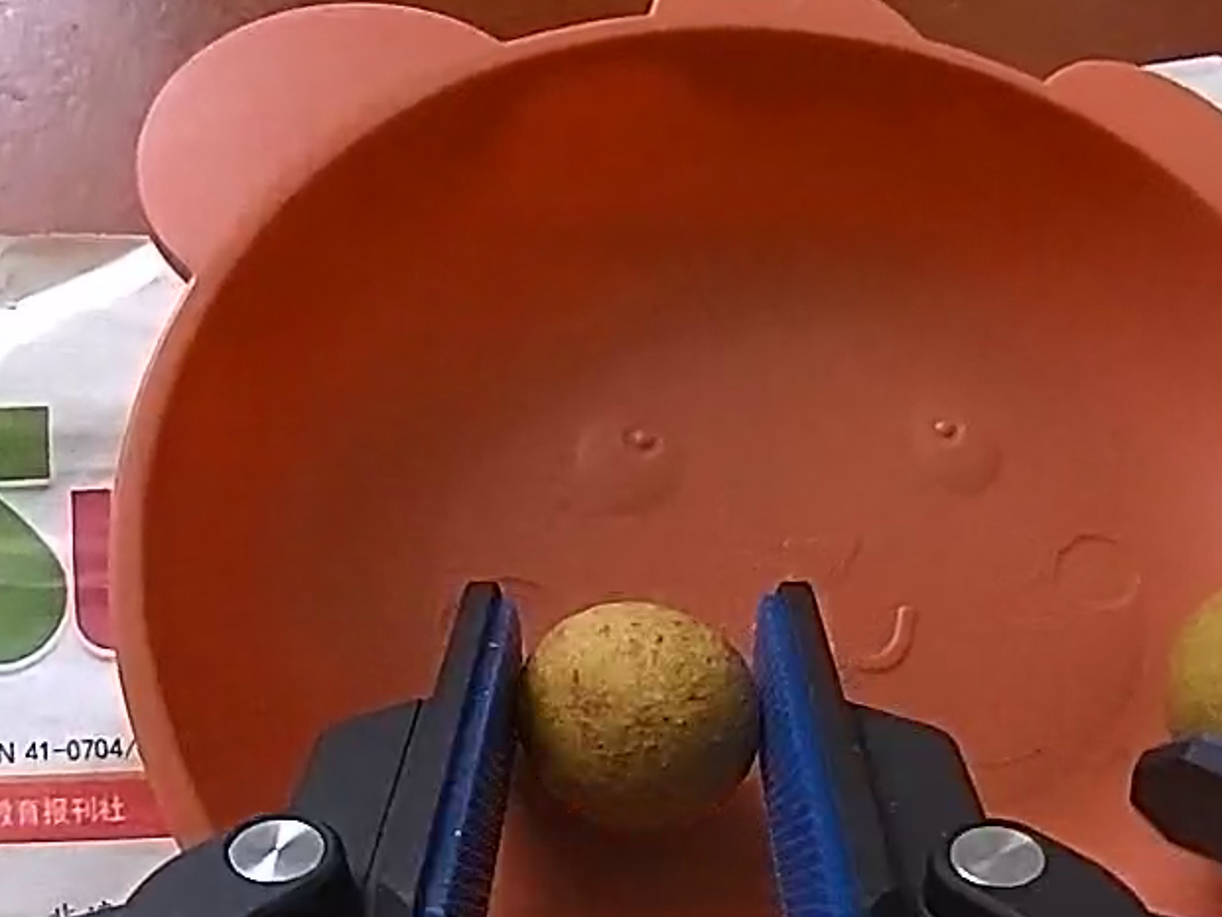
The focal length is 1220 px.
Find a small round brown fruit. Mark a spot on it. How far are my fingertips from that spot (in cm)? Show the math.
Where the fingertips would meet: pixel (628, 657), depth ~ 13.1 cm
Small round brown fruit: pixel (635, 701), depth ~ 10.8 cm
Ahead = object depth - fingertip depth = 10.8 - 13.1 = -2.3 cm
Right of the fingertips ~ 0.1 cm
Down from the fingertips ~ -0.2 cm
Straight-line distance = sqrt(ahead**2 + right**2 + down**2) = sqrt((-2.3)**2 + 0.1**2 + (-0.2)**2) = 2.3 cm
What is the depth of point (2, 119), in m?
0.157
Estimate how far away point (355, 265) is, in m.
0.132
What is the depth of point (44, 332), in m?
0.136
